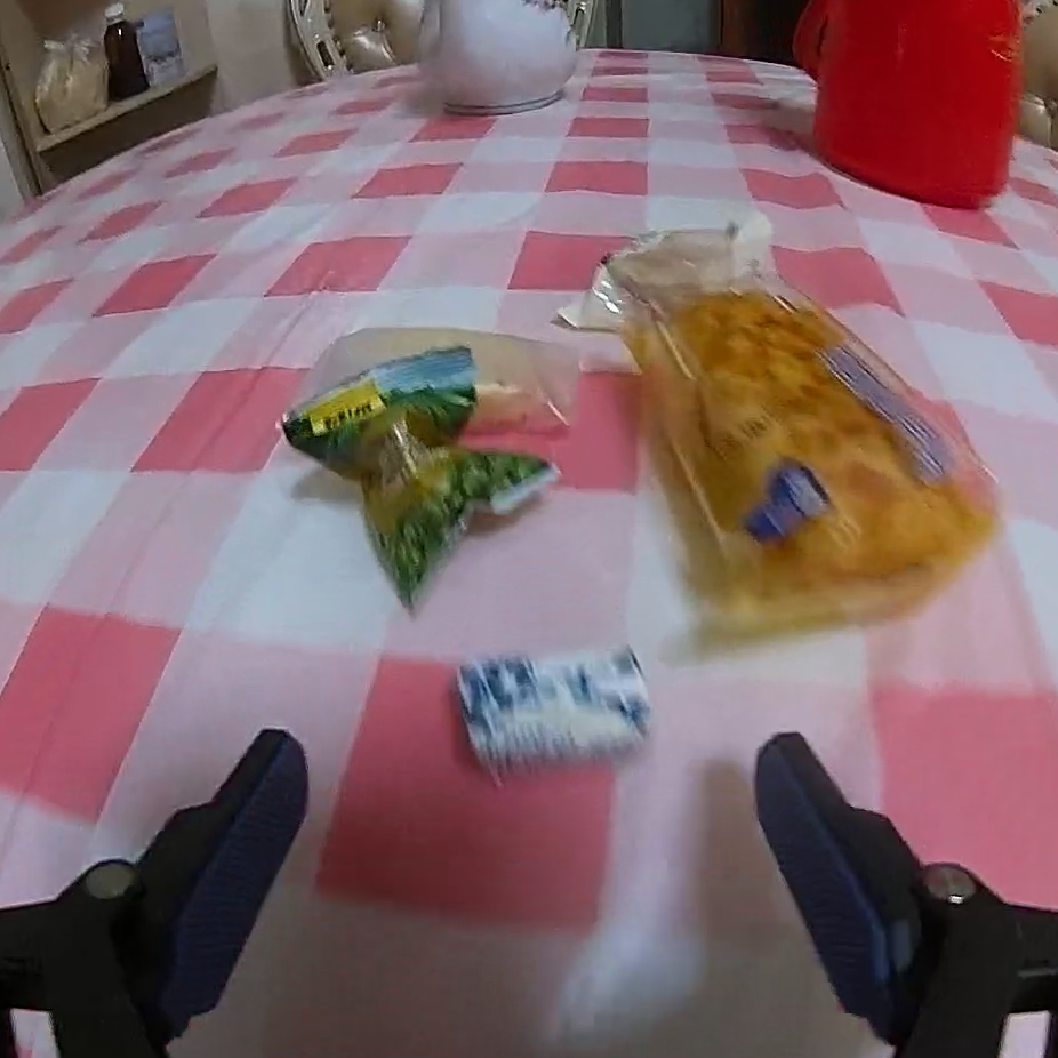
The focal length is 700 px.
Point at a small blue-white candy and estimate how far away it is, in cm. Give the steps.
Location: (554, 714)
Endpoints: (462, 719), (648, 698)
Span in pixels = sqrt((648 - 462)^2 + (719 - 698)^2) = 187 px
Physical span ≈ 3.4 cm
Distance from the camera = focal length * physical span / span in pixels = 700 * 3.4 / 187 = 12.7 cm
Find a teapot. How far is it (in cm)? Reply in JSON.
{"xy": [494, 32], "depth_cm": 38.0}
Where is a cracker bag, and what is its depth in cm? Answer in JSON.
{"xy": [817, 448], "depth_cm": 13.5}
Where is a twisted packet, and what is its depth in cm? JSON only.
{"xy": [424, 466], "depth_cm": 16.4}
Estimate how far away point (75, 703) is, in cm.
14.7
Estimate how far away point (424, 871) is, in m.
0.12
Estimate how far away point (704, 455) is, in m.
0.16
